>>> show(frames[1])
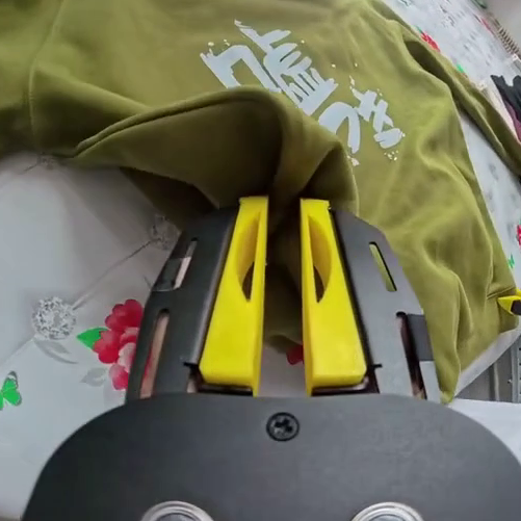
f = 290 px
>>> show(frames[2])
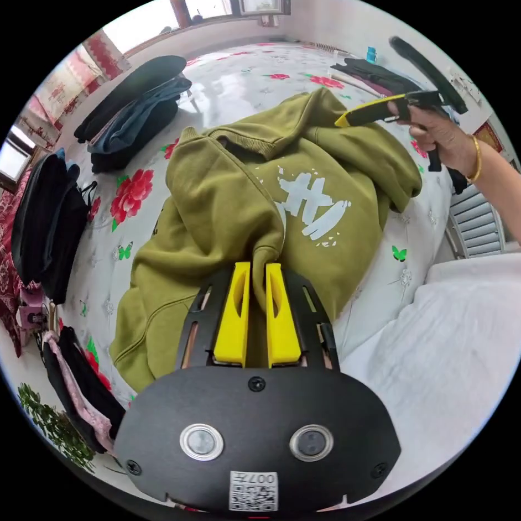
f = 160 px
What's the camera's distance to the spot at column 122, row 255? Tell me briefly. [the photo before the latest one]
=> It's about 23.7 cm away.
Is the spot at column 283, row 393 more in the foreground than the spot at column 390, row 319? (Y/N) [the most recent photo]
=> Y.
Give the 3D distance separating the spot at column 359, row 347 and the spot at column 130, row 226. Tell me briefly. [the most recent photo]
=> 50.4 cm or so.
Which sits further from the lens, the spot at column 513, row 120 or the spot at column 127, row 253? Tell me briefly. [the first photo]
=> The spot at column 513, row 120 is further.
